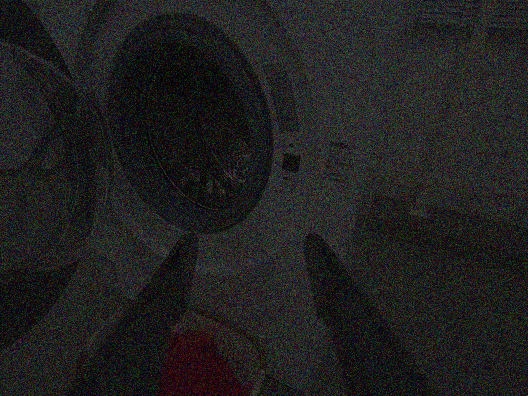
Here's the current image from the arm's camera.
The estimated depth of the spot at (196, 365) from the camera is 16.5 in.
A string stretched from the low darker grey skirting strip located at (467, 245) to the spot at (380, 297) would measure 19.0 in.
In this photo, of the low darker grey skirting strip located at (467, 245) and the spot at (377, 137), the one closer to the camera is the spot at (377, 137).
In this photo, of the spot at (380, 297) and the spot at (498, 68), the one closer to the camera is the spot at (380, 297).
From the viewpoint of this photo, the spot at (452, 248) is 42.7 in away.
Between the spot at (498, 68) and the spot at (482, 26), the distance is 7.8 in.
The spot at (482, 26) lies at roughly 38.0 in from the camera.
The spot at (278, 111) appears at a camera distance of 14.2 in.
